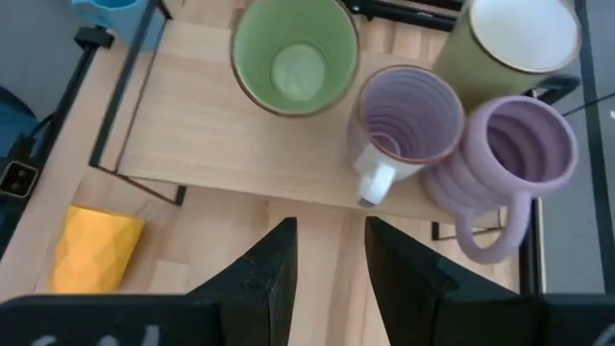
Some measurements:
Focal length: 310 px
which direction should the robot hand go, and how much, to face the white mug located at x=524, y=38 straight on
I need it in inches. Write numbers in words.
Right: seven inches, up: three inches

